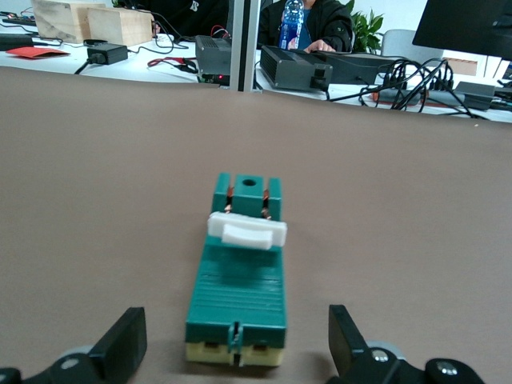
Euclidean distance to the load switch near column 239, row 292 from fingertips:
3.3 cm
